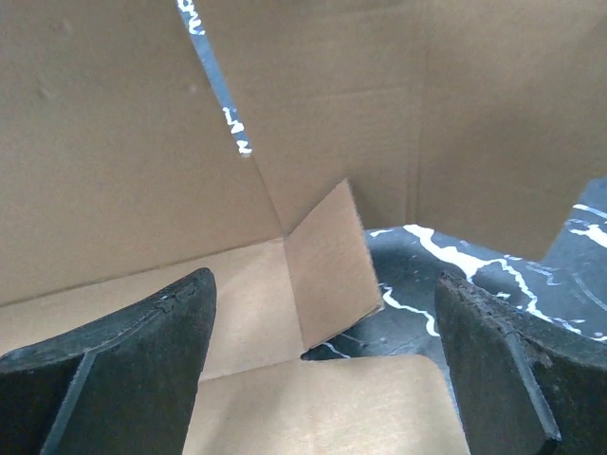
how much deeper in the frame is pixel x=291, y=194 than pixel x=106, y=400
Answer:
10.1 cm farther.
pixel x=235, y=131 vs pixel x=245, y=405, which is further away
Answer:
Pixel x=245, y=405 is further.
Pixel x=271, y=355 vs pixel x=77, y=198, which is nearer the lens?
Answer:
Pixel x=77, y=198 is closest.
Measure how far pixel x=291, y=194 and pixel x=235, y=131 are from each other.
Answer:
roughly 4.3 cm
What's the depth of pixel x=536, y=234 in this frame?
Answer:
I'd estimate 15.9 cm.
